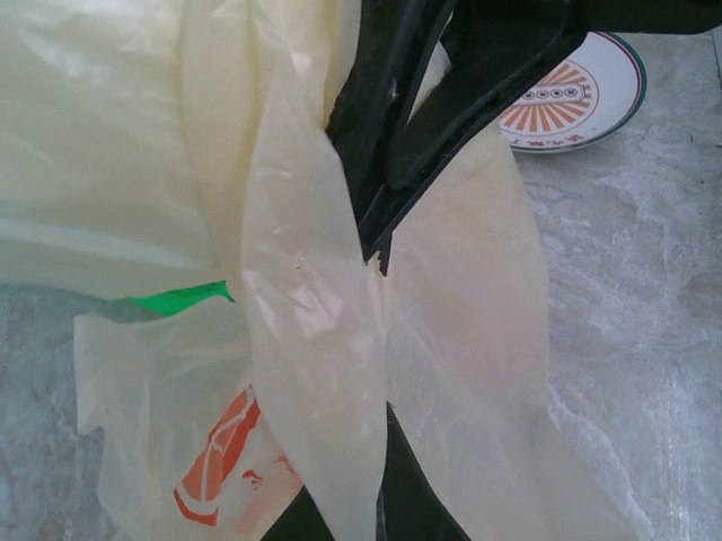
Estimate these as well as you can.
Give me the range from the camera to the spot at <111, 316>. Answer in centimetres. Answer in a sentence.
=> The camera is separated from the spot at <111, 316> by 44.2 centimetres.
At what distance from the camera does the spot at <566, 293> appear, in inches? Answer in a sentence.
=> The depth of the spot at <566, 293> is 14.4 inches.
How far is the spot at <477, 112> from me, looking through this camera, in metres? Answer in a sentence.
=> Measured from the camera, the spot at <477, 112> is 0.080 metres away.
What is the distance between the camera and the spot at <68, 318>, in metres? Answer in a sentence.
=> Measured from the camera, the spot at <68, 318> is 0.451 metres away.
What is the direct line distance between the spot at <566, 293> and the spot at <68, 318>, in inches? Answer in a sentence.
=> The distance separating the spot at <566, 293> and the spot at <68, 318> is roughly 18.9 inches.
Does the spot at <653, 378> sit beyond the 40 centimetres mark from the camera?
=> no
